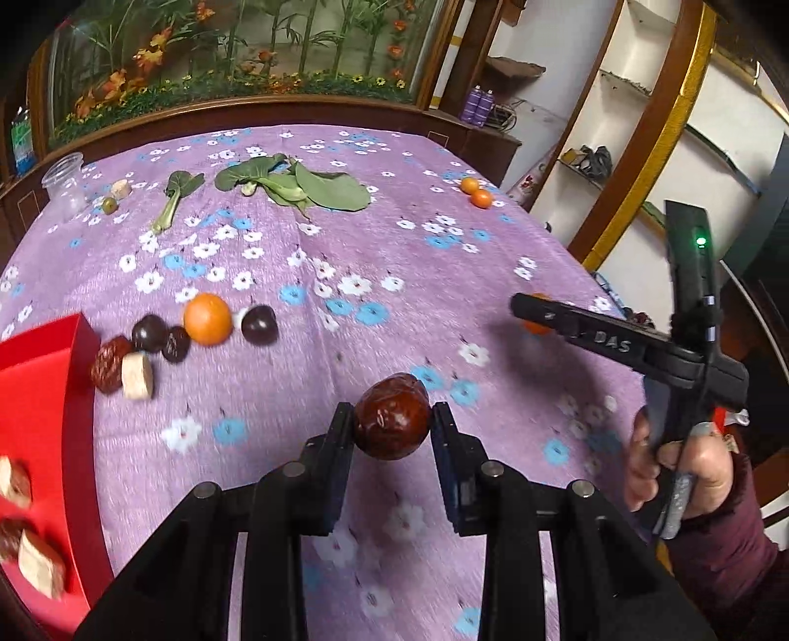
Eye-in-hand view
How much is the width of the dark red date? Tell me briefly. 2.9 cm
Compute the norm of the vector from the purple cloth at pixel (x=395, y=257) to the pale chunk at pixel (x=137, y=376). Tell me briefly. About 24.5 cm.
